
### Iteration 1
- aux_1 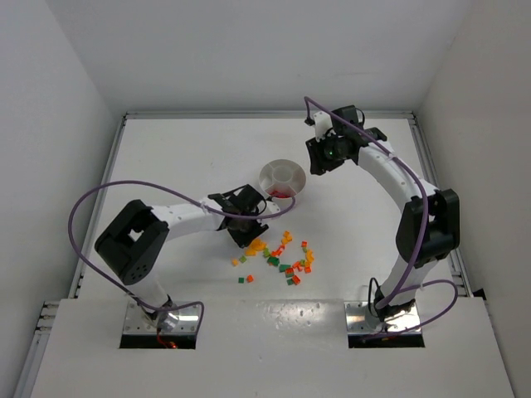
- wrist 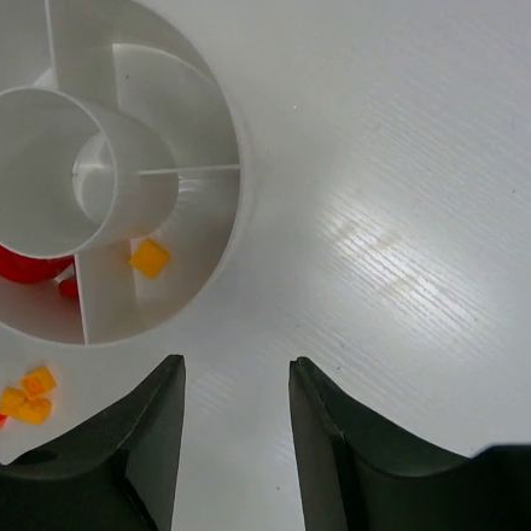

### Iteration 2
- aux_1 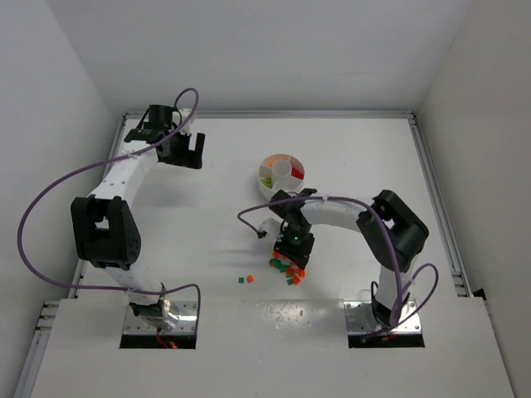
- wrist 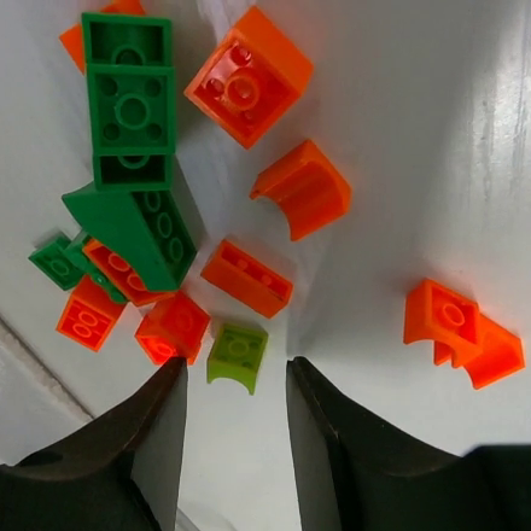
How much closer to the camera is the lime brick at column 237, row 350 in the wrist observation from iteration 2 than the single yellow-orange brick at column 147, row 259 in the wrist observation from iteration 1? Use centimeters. 11.3 cm
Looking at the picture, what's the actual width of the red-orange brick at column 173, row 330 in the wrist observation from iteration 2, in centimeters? 2.3 cm
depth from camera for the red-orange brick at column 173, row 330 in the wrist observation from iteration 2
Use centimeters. 13.9 cm
